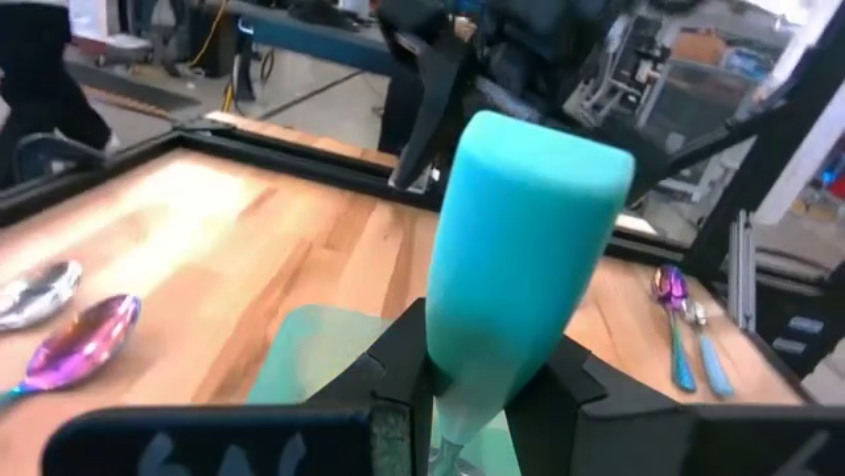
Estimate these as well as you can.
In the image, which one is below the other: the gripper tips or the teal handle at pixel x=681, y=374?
In the image, the teal handle at pixel x=681, y=374 is below the gripper tips.
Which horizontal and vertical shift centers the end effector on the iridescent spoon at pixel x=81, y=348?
To center the iridescent spoon at pixel x=81, y=348 on the tool axis, the gripper moves 21.5 centimetres left and 8.9 centimetres down.
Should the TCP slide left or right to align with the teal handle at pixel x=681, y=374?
In this image, the teal handle at pixel x=681, y=374 sits on the gripper's right.
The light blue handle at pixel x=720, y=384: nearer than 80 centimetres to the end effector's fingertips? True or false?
true
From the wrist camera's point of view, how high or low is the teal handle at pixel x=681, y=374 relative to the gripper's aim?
From the hand camera's perspective, the teal handle at pixel x=681, y=374 is offset from the gripper centerline by 19.0 centimetres down.
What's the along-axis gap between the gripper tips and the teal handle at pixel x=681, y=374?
The forward distance from the fingertips along the approach axis to the teal handle at pixel x=681, y=374 is 22.6 centimetres.
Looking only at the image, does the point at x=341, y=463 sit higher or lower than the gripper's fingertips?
In the image, the point at x=341, y=463 appears lower than the gripper's fingertips.
